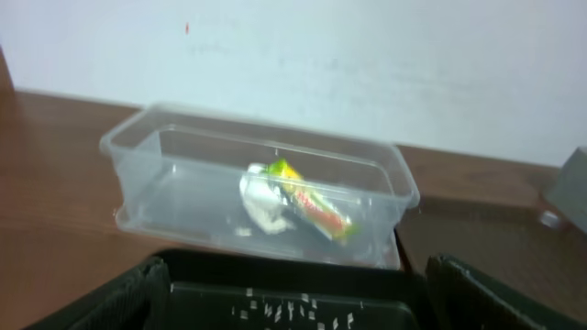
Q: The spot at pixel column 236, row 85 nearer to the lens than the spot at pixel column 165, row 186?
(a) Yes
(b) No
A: b
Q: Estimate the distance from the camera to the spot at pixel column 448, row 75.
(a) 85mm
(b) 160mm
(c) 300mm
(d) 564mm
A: d
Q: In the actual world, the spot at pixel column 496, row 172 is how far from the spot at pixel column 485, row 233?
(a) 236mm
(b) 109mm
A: a
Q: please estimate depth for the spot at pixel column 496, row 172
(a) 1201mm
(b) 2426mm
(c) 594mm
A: c
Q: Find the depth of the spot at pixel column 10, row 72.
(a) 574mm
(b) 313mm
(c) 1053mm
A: a
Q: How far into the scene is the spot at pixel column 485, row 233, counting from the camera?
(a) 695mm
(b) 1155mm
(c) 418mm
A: c
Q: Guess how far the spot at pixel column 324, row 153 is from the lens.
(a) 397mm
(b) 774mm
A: a
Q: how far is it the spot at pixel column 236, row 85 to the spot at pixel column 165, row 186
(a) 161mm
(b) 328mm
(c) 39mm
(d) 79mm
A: b
